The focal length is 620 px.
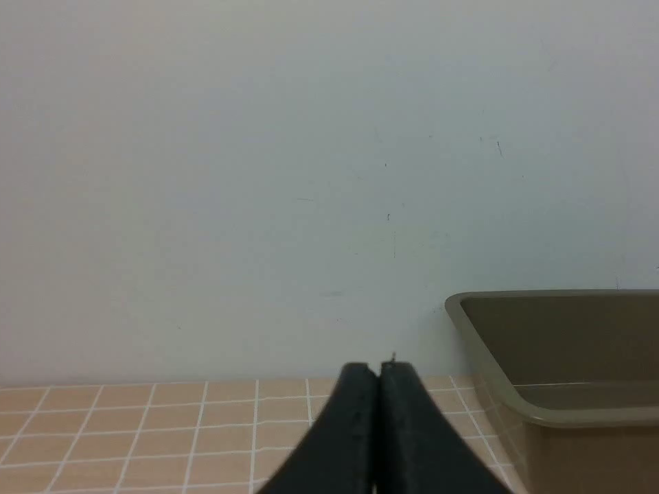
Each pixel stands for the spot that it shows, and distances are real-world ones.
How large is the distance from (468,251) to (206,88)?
0.27 metres

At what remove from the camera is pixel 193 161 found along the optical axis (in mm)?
541

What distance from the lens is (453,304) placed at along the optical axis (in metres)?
0.55

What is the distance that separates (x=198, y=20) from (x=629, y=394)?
0.51 m

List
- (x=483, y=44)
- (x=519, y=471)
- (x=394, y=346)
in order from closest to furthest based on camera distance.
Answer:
(x=519, y=471)
(x=483, y=44)
(x=394, y=346)

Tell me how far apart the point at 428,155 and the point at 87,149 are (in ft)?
0.95

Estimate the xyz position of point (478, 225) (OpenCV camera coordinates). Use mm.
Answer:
(138, -20, 570)

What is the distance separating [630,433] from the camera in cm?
39.5

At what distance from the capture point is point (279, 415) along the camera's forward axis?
1.780 ft

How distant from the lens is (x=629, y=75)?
1.748ft

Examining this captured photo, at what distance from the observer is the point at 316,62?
52.0cm

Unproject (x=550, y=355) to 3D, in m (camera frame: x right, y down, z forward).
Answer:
(0.211, 0.103, 0.580)

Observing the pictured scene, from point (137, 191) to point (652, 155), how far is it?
1.517 ft

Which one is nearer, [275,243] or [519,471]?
[519,471]

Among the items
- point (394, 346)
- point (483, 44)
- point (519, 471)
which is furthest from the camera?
point (394, 346)

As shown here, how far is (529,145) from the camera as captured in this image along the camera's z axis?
1.800 ft

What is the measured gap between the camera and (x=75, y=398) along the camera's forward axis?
1.864ft

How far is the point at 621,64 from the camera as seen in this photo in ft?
1.74

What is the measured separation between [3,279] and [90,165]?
0.13m

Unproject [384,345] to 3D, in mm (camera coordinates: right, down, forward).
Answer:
(54, 97, 603)

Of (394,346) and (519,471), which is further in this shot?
(394,346)

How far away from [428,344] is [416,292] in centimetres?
5.7
